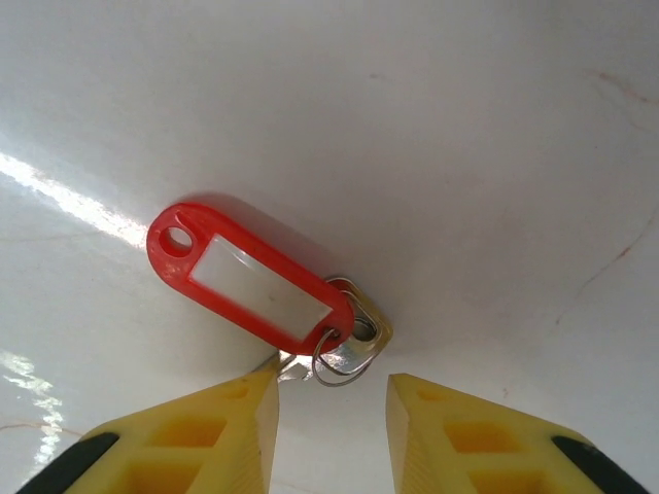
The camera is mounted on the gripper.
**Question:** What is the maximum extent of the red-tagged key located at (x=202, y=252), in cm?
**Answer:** 5.0

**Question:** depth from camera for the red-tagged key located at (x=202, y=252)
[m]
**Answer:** 0.086

